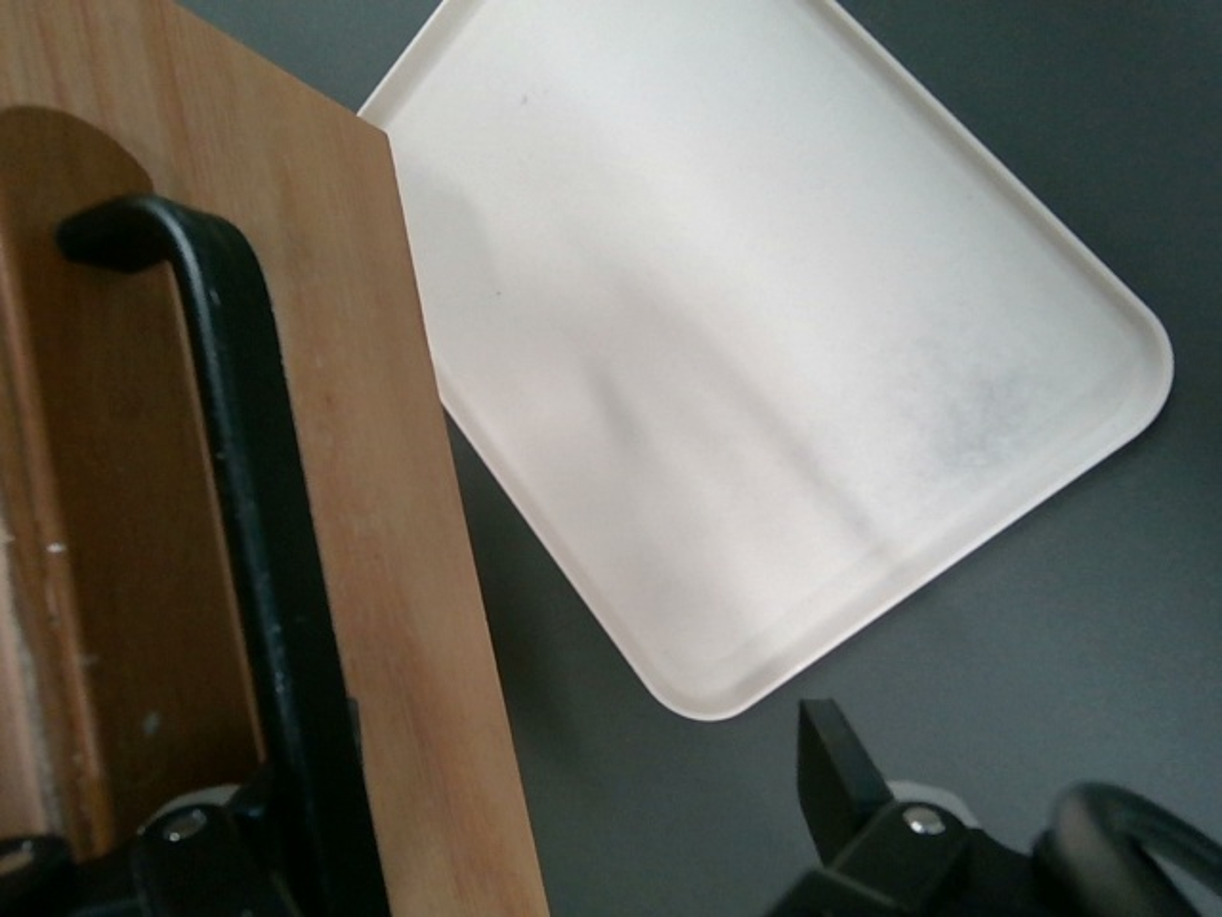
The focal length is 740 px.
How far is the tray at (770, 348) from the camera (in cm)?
35.0
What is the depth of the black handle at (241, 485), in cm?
12.7
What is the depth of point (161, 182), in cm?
15.5
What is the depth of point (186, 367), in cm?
14.8
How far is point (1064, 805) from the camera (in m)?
0.299
